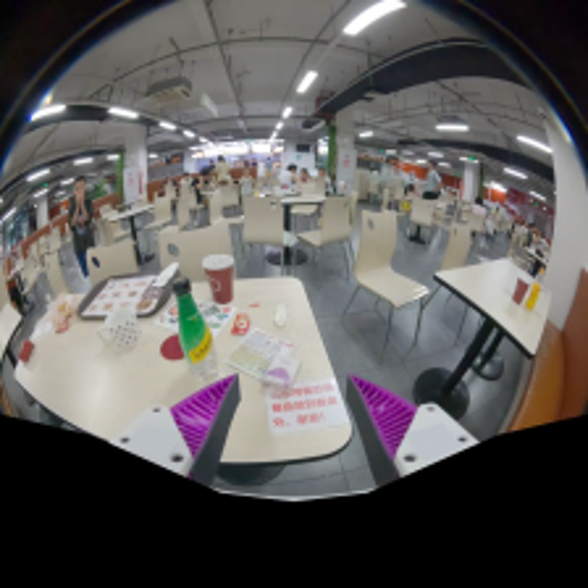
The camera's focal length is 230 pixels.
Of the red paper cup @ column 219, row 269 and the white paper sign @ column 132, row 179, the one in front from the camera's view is the red paper cup.
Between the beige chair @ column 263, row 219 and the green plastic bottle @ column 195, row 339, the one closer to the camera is the green plastic bottle.
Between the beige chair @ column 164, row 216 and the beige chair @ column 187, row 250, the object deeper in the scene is the beige chair @ column 164, row 216.
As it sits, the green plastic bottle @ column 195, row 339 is 19.6 cm tall.
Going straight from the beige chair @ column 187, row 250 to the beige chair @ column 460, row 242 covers 193.3 cm.
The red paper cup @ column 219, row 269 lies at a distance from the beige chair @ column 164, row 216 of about 319.6 cm.
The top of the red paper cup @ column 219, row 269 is 12.4 cm above the table.
